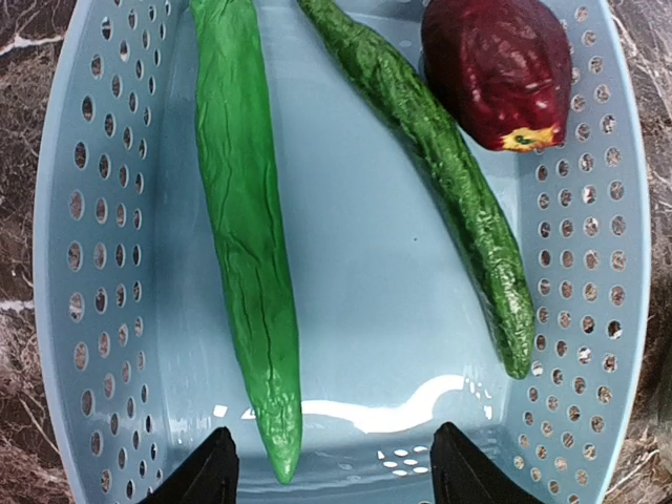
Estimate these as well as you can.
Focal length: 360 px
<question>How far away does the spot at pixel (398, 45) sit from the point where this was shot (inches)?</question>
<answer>6.7 inches.</answer>
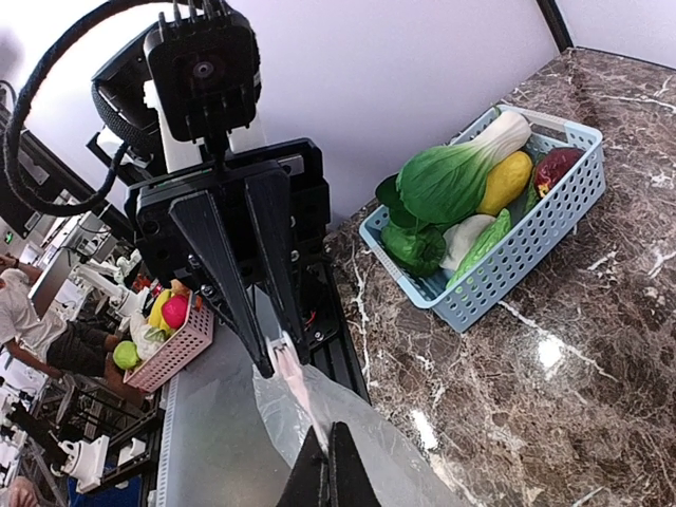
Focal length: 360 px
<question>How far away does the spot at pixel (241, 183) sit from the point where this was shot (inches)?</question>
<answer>6.2 inches.</answer>
